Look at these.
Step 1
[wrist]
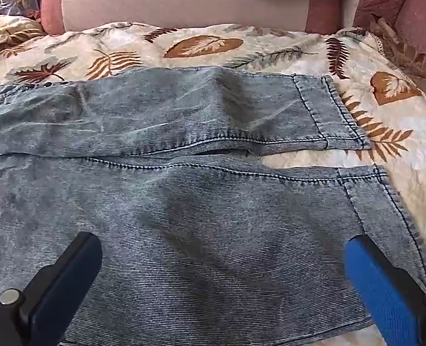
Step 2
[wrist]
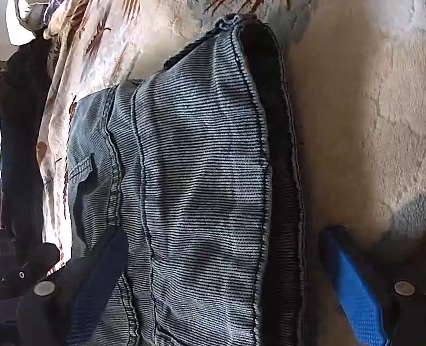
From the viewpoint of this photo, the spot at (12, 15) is 25.9 inches away.
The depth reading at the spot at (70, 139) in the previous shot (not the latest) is 11.3 inches.
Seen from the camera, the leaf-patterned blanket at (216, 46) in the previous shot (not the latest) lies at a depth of 20.7 inches.
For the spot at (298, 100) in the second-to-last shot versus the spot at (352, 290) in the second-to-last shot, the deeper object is the spot at (298, 100) in the second-to-last shot.
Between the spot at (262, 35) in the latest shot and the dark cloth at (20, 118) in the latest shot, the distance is 31.1 inches.
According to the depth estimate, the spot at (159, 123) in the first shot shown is 12.7 inches from the camera.
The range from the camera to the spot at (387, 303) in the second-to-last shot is 2.9 inches.
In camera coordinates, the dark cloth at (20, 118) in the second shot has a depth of 26.6 inches.
